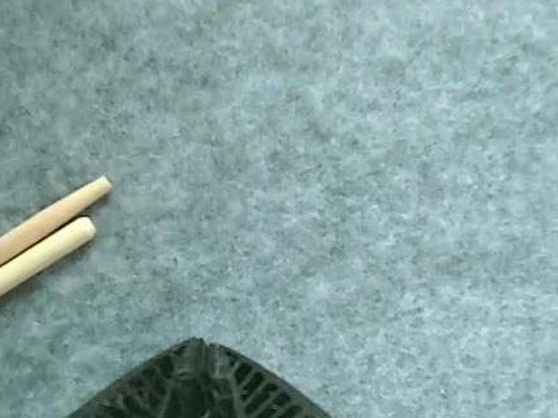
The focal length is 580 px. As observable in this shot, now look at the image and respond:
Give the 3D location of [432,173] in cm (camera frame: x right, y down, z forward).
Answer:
(3.8, -0.9, 14.8)

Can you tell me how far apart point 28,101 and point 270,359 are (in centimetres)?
8.9

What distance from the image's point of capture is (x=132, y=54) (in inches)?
5.97

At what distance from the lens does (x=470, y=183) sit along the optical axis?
0.485ft

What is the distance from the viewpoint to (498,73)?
0.15m

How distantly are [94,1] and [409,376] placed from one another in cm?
12.5

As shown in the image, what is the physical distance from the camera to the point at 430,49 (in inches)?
6.11

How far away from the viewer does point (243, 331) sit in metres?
0.14

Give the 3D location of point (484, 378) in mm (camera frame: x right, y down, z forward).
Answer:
(48, 40, 137)

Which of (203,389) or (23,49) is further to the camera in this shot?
(23,49)

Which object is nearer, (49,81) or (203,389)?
(203,389)

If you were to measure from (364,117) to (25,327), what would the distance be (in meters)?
0.10

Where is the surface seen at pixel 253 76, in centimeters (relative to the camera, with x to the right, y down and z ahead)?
(-0.7, -3.4, 15.2)

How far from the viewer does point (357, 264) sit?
0.466 feet

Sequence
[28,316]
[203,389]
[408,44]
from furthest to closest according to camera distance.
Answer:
[408,44]
[28,316]
[203,389]

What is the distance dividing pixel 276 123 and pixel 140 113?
0.04m

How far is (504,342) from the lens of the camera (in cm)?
13.9

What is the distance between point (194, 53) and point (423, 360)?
0.10 metres

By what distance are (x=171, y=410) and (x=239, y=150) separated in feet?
0.23

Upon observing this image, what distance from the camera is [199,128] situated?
14.8cm

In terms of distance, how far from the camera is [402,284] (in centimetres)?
14.1

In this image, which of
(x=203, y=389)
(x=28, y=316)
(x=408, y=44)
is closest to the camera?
(x=203, y=389)
